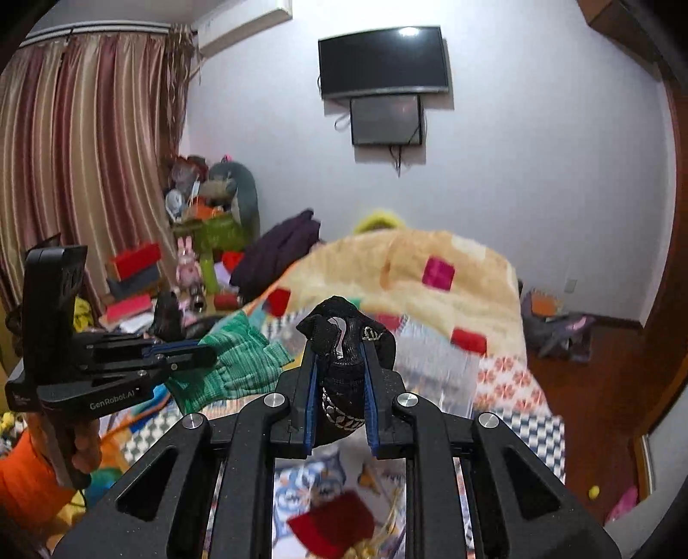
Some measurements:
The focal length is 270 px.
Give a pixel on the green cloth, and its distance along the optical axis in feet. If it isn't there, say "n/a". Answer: (241, 364), 0.6 ft
